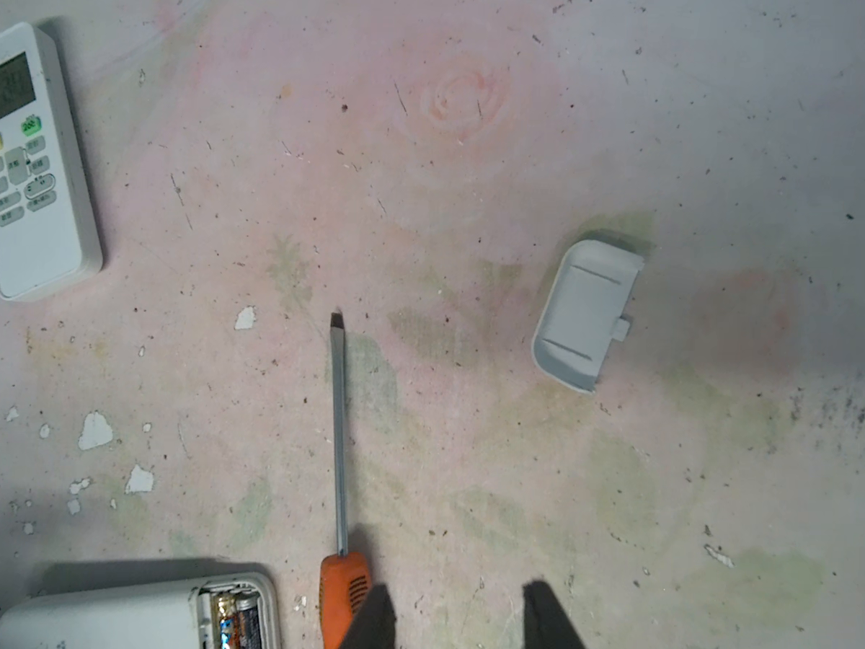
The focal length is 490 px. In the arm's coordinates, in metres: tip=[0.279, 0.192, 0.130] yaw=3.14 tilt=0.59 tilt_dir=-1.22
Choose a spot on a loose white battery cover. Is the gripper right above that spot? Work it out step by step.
Loose white battery cover: pixel (587, 316)
Spot straight below the gripper: (510, 481)
Offset right in the picture ~ 0.034 m
Offset up in the picture ~ 0.065 m
Picture right, in the arm's axes = (cos(yaw), sin(yaw)) = (cos(3.14), sin(3.14)) = (-1.000, 0.002)
Picture up, in the arm's axes = (-sin(yaw), cos(yaw)) = (-0.002, -1.000)
Move = offset right * picture right + offset up * picture up = 0.034 * (-1.000, 0.002) + 0.065 * (-0.002, -1.000) = (-0.034, -0.065) m
New position = tip + move = (0.279, 0.192) + (-0.034, -0.065) = (0.245, 0.127) m
Distance to move = sqrt((-0.034)**2 + (-0.065)**2) = 0.073 m
Lined up (within 0.02 m)? 0.073 >= 0.02, so no
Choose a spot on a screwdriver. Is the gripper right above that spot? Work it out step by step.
Screwdriver: pixel (340, 477)
Spot straight below the gripper: (510, 481)
Offset right in the picture ~ -0.074 m
Offset up in the picture ~ 0.000 m
Picture right, in the arm's axes = (cos(yaw), sin(yaw)) = (cos(3.14), sin(3.14)) = (-1.000, 0.002)
Picture up, in the arm's axes = (-sin(yaw), cos(yaw)) = (-0.002, -1.000)
Move = offset right * picture right + offset up * picture up = -0.074 * (-1.000, 0.002) + 0.000 * (-0.002, -1.000) = (0.074, 0.000) m
New position = tip + move = (0.279, 0.192) + (0.074, 0.000) = (0.353, 0.192) m
Distance to move = sqrt(0.074**2 + 0.000**2) = 0.074 m
Lined up (within 0.02 m)? 0.074 >= 0.02, so no
